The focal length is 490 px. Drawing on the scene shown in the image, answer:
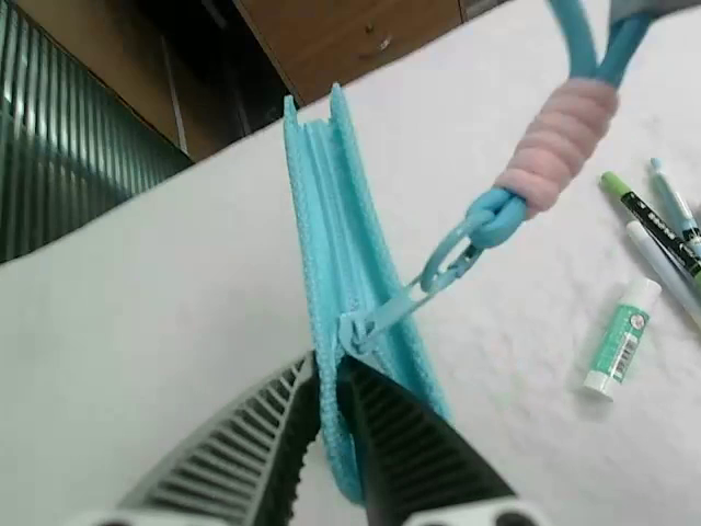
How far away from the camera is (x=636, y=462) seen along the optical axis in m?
0.30

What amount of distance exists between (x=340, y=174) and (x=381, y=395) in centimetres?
7.6

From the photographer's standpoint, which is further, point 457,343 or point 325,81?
point 325,81

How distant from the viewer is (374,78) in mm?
527

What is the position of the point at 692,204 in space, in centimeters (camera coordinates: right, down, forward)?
(24.7, -4.3, 35.7)

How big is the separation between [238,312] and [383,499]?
14.89 inches

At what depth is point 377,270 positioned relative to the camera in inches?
5.98

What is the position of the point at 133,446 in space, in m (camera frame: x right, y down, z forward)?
(-0.188, 0.158, 0.430)

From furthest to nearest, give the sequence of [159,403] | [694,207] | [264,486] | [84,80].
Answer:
[84,80] → [159,403] → [694,207] → [264,486]

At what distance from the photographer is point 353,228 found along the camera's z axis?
0.510 ft

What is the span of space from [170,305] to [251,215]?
0.12m

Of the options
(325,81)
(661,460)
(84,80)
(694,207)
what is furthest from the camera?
(325,81)

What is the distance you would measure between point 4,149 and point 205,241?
553 millimetres

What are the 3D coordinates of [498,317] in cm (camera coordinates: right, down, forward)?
(11.1, 4.0, 37.1)

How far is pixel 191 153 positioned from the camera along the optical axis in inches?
55.90

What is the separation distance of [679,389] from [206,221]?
0.43 metres

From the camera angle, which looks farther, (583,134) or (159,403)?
(159,403)

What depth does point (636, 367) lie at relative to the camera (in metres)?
0.33

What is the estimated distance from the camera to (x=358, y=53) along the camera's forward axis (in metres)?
1.48

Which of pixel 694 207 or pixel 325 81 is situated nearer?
pixel 694 207

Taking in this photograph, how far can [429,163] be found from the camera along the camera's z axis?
455 mm

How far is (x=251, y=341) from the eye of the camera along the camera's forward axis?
0.43m

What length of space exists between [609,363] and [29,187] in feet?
2.98
